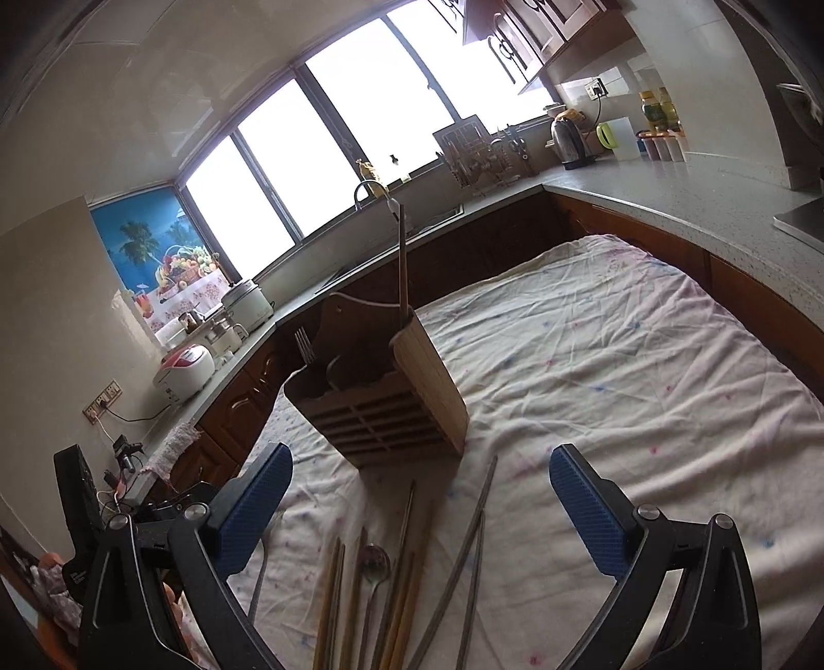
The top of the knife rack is 16 centimetres above the table.
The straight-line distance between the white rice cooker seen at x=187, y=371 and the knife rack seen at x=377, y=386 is 134 centimetres.
